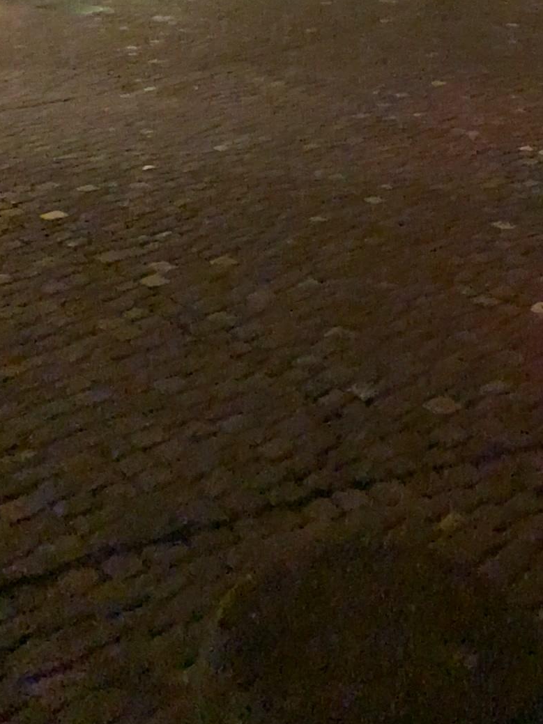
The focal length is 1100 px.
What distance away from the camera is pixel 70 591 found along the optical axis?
2335mm

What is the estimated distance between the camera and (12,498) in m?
2.65

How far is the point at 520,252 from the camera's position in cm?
417

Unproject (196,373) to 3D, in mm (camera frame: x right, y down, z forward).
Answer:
(-219, 30, 3245)

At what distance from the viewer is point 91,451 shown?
2.85 metres

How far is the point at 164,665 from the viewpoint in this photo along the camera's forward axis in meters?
2.14

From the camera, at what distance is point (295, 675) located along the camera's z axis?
4.91 ft

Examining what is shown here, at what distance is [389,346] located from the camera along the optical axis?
343cm

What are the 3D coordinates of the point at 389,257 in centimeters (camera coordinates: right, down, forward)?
(44, -39, 410)

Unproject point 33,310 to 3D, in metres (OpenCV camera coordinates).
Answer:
(-0.77, -0.17, 3.61)

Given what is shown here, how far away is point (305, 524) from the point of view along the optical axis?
2583 millimetres

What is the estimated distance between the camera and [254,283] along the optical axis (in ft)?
12.6
